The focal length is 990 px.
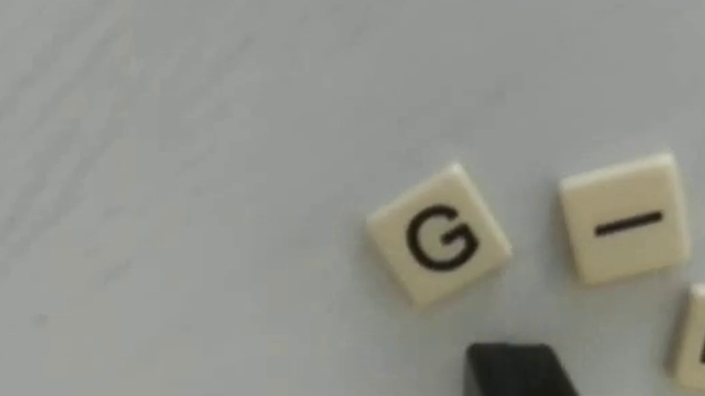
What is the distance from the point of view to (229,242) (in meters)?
0.169

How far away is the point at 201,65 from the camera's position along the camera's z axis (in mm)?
160

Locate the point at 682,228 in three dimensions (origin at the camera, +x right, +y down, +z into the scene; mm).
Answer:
(54, 5, 165)

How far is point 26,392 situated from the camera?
7.04 inches

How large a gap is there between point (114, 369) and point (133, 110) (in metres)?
0.048

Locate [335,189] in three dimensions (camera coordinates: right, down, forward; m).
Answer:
(-0.003, -0.001, 0.166)

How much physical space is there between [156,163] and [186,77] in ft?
0.050

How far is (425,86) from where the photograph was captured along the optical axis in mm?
160

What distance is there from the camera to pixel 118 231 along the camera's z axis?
0.169 meters

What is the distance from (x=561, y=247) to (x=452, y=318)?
0.022 metres

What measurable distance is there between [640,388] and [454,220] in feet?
0.152

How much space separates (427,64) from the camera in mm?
159

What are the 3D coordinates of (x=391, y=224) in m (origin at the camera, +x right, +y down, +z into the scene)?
(0.006, 0.005, 0.164)

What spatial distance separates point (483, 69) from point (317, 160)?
3.0 centimetres

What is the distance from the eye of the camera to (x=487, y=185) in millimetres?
165

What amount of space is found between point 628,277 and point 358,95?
0.180 feet

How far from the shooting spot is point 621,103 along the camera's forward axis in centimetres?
16.0

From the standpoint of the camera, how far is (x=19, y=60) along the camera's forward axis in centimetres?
16.1
